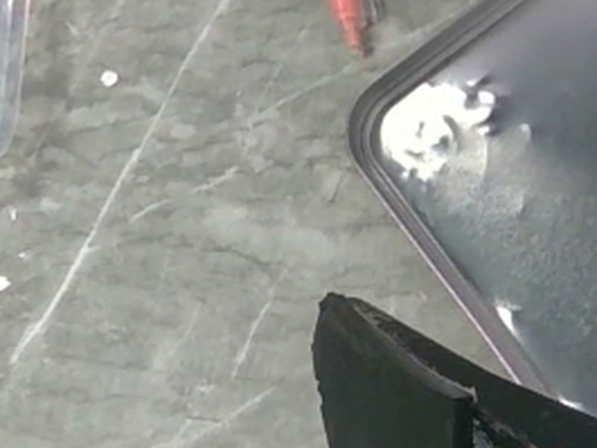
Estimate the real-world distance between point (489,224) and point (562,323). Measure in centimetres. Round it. 4 cm
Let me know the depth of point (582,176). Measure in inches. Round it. 13 in
